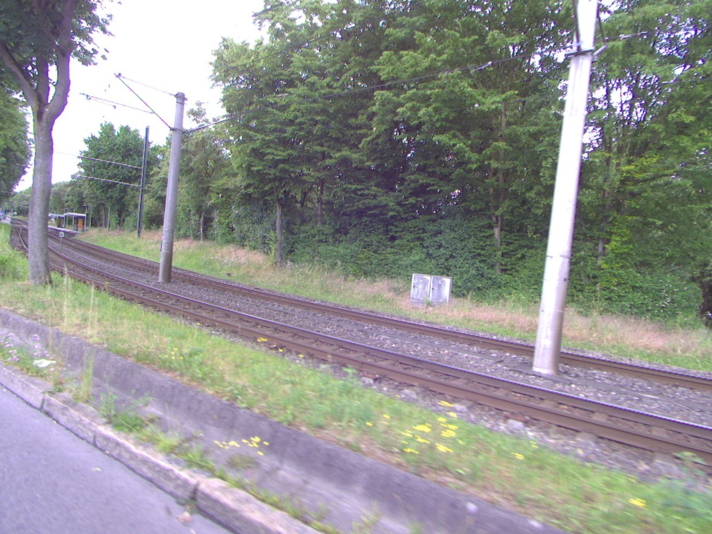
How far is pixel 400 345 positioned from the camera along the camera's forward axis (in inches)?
354

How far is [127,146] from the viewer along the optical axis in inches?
2054

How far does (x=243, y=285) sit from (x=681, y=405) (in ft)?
55.2

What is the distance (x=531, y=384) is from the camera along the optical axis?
7.03m

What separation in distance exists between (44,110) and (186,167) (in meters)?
25.4

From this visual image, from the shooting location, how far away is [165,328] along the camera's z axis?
647 cm

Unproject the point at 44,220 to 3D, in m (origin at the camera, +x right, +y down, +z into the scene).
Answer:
(-5.75, -0.83, 8.22)

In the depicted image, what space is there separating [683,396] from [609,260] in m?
9.28

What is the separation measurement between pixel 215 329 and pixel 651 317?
14.1 metres

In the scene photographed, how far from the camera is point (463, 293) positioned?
18.2 metres

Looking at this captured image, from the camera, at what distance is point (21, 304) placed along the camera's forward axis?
6.42m

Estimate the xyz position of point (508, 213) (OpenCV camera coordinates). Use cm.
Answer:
(585, -196, 1674)

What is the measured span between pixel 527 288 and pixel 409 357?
10.4 m

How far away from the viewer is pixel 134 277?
1779cm

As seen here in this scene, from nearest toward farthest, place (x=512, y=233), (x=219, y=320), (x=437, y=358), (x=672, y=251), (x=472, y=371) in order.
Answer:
1. (x=472, y=371)
2. (x=437, y=358)
3. (x=219, y=320)
4. (x=672, y=251)
5. (x=512, y=233)

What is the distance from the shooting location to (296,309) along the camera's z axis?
41.6 feet

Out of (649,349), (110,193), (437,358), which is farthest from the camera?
(110,193)

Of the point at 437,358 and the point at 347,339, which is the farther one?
the point at 347,339

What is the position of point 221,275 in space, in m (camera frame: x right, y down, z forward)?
(-7.01, 0.44, 23.10)

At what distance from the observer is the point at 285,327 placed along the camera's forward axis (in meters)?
9.58

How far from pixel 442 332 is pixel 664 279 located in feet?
27.6

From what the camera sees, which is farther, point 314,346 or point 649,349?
point 649,349

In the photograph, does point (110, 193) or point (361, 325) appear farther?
point (110, 193)
